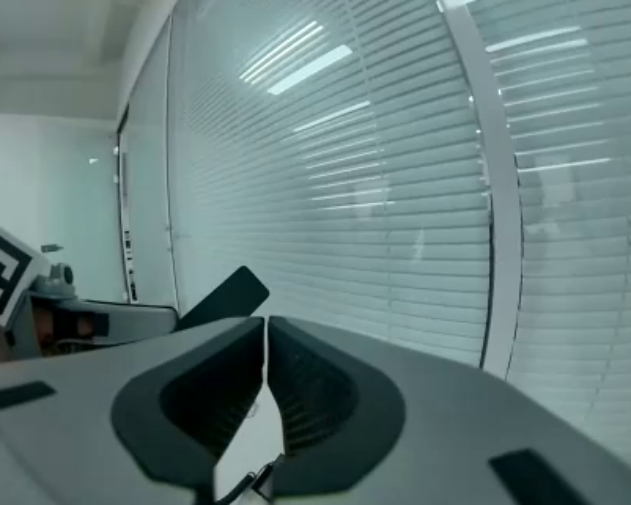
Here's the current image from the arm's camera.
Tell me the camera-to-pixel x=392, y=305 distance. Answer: 41.3 centimetres.
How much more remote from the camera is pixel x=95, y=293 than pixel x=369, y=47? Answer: 181.7 centimetres.
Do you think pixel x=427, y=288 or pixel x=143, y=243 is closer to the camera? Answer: Pixel x=427, y=288.
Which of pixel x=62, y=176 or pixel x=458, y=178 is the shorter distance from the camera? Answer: Pixel x=458, y=178.
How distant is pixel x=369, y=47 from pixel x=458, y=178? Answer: 27.7 centimetres.
